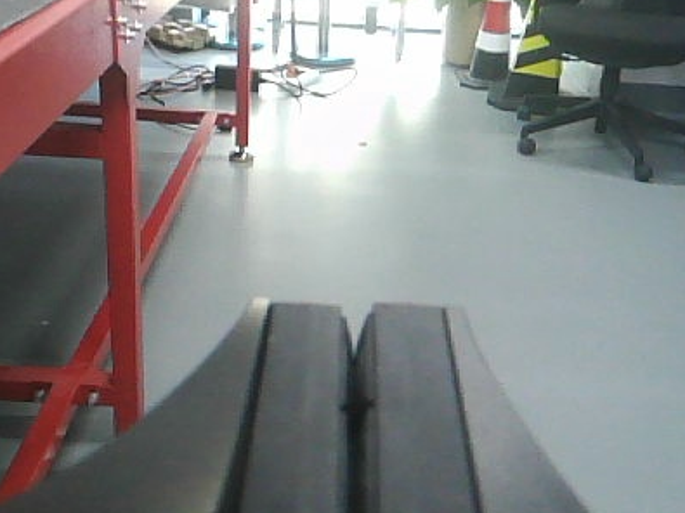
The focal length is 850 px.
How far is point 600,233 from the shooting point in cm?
229.2

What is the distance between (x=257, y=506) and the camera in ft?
0.282

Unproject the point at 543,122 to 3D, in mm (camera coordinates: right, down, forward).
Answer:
(671, -449, 2827)

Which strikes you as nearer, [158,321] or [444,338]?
[444,338]

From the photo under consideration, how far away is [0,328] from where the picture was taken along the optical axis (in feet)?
5.595

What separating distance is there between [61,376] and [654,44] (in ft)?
6.279

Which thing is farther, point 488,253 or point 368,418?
point 488,253

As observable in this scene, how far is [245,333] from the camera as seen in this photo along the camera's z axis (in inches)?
4.61

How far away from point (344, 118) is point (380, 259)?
3.463ft

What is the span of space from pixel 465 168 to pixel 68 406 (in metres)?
1.620

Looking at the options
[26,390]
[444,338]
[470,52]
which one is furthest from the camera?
[470,52]

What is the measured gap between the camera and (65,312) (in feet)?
5.775

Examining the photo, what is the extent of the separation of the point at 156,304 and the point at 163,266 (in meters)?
0.166

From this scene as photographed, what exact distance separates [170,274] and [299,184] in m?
0.630

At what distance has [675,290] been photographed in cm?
203.6

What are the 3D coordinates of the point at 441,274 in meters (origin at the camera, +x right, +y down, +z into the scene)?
(0.234, 0.041, 2.031)

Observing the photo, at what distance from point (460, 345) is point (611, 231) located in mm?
2303

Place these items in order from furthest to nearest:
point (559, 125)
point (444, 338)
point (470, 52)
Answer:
point (470, 52) > point (559, 125) > point (444, 338)

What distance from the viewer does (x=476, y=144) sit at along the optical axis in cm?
284.7

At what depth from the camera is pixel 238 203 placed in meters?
2.317

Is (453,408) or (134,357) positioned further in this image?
(134,357)

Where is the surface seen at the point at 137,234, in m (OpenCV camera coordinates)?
(-0.292, -0.032, 1.223)

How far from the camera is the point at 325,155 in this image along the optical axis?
2.682m
